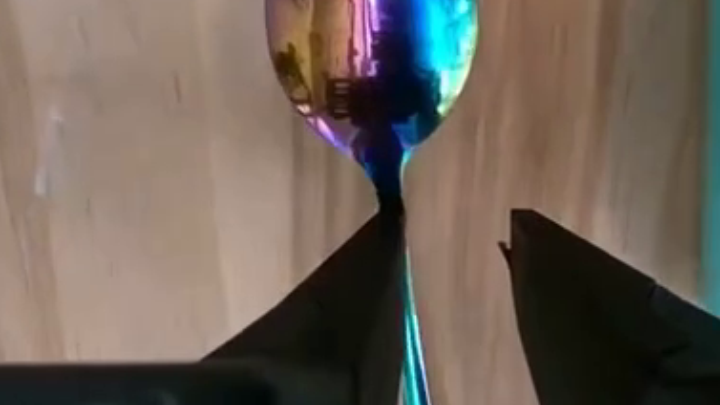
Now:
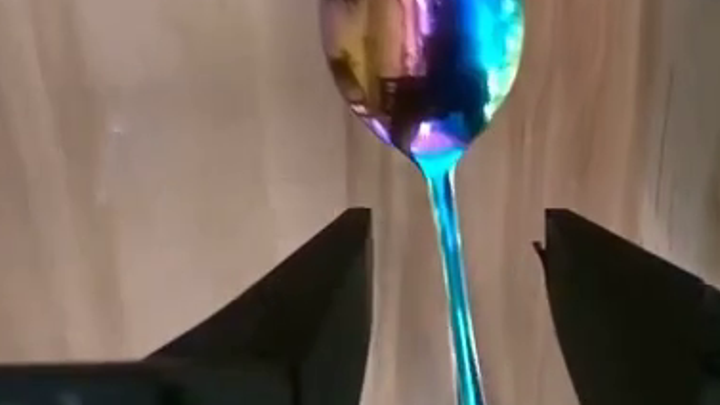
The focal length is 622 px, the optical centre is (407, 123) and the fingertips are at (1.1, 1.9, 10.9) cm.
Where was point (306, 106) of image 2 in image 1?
[249, 103]
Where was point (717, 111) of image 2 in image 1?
[675, 114]
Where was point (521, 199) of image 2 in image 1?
[472, 198]
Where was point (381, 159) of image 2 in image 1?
[327, 159]
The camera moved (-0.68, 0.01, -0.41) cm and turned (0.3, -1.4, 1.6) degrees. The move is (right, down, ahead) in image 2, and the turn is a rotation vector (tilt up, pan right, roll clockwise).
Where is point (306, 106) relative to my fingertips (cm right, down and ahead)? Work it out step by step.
In image 1: (249, 103)
Lens distortion: small
Corrected for the turn = (249, 103) rotated by (-0.3, 1.4, -1.6) degrees = (265, 111)
Parallax in x = 265 − 306 = -41 px
Pixels from centre = 265 − 407 = -142 px
Depth = (focal length × move right − pixels from centre × move ahead) ÷ parallax = (622 × (-0.68) − (-142) × (-0.41)) ÷ (-41) = (-422.96 − 58.22) ÷ (-41) = -481.18 ÷ (-41) = 11.7 cm
Right of the camera = (x − centre x) × depth ÷ focal length = (306 − 407) × 11.7 ÷ 622 = -1.9 cm
Down from the camera = (y − centre y) × depth ÷ focal length = (106 − 123) × 11.7 ÷ 622 = -0.3 cm
From the fingertips = (right, down, depth) − fingertips = (-1.9, -0.3, 11.7) − (1.1, 1.9, 10.9) = (-3.0, -2.2, 0.8) cm
Between the fingers? maybe
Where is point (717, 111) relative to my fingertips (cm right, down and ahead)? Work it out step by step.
In image 1: (675, 114)
Lens distortion: small
Corrected for the turn = (675, 114) rotated by (-0.3, 1.4, -1.6) degrees = (693, 109)
Parallax in x = 693 − 717 = -24 px
Pixels from centre = 693 − 407 = 286 px
Depth = (focal length × move right − pixels from centre × move ahead) ÷ parallax = (622 × (-0.68) − 286 × (-0.41)) ÷ (-24) = (-422.96 − (-117.26)) ÷ (-24) = -305.7 ÷ (-24) = 12.7 cm
Right of the camera = (x − centre x) × depth ÷ focal length = (717 − 407) × 12.7 ÷ 622 = 6.3 cm
Down from the camera = (y − centre y) × depth ÷ focal length = (111 − 123) × 12.7 ÷ 622 = -0.2 cm
From the fingertips = (right, down, depth) − fingertips = (6.3, -0.2, 12.7) − (1.1, 1.9, 10.9) = (5.2, -2.1, 1.8) cm
Between the fingers? no
